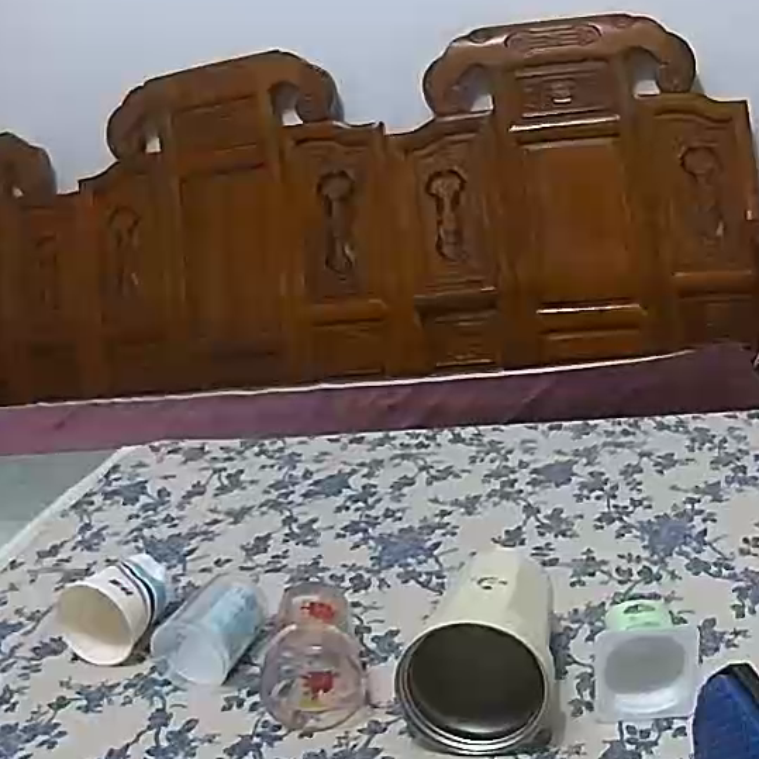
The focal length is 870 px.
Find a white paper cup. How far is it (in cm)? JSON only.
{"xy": [107, 613], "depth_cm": 62.7}
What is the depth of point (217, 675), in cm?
58.5
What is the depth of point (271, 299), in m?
1.743
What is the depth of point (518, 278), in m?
1.583
